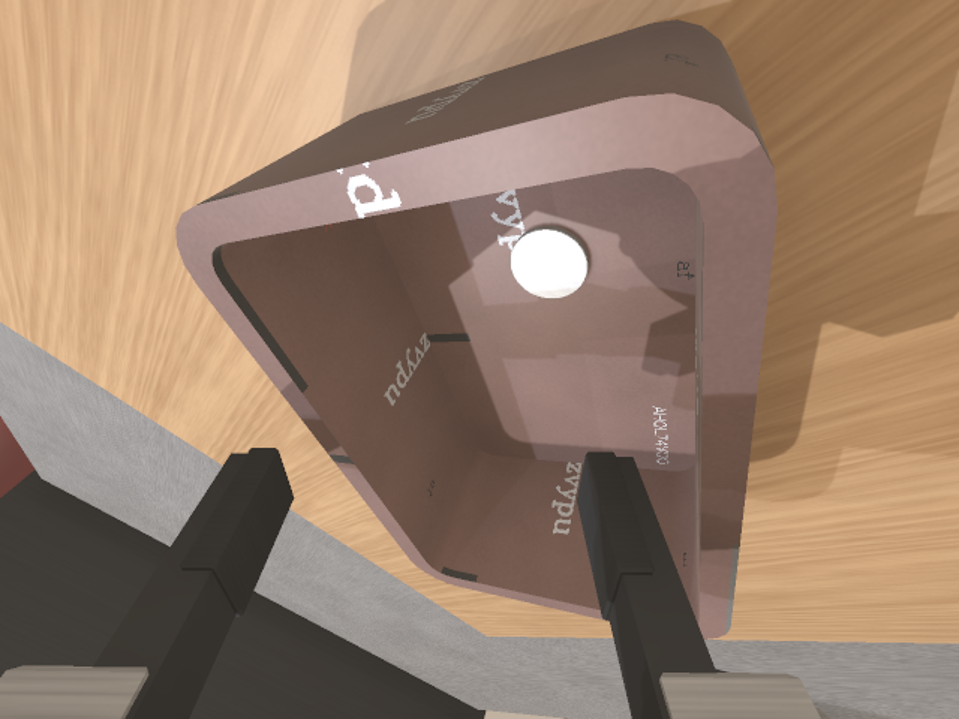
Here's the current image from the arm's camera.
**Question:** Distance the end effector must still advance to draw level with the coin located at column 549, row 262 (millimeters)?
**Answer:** The coin located at column 549, row 262 lies ahead of the gripper tips, along the gripper axis, by 31 mm.

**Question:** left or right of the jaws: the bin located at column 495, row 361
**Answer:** To line up with the bin located at column 495, row 361, the gripper must shift right.

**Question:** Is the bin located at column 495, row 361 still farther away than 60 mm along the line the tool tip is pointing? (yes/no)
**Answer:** no

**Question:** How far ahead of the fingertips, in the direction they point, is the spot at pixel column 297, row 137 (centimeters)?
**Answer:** The spot at pixel column 297, row 137 lies ahead of the gripper tips, along the gripper axis, by 5 cm.

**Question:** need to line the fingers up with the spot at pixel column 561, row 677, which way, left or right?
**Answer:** From the hand's current position, the spot at pixel column 561, row 677 is to the right.

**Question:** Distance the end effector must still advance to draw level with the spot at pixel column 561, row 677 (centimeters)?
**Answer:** The spot at pixel column 561, row 677 lies ahead of the gripper tips, along the gripper axis, by 9 cm.

